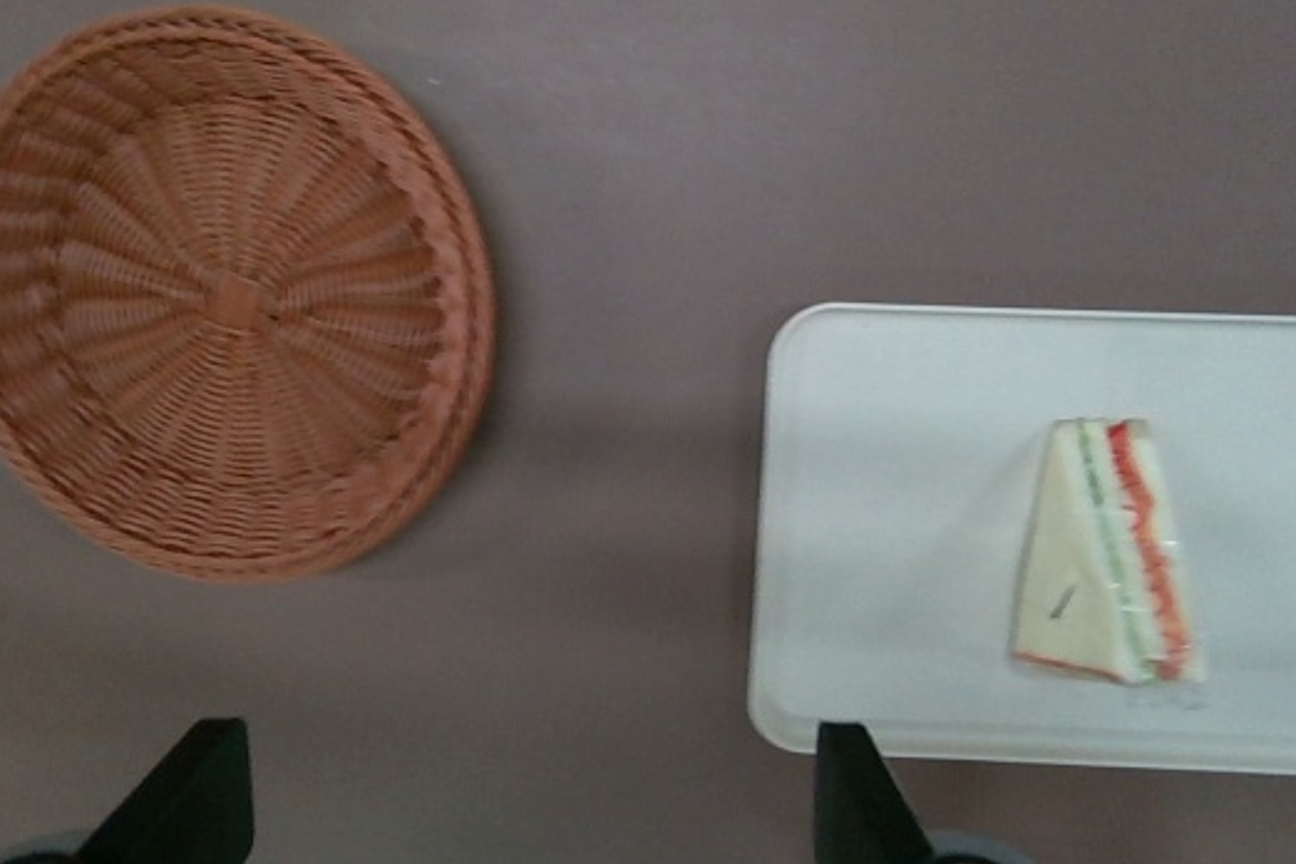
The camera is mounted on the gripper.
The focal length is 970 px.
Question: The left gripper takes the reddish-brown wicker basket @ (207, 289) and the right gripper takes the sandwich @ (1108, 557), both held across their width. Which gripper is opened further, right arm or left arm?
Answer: left arm

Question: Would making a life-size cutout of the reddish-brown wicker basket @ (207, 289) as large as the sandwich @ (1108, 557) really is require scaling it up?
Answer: no

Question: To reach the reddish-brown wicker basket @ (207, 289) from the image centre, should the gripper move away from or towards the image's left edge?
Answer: towards

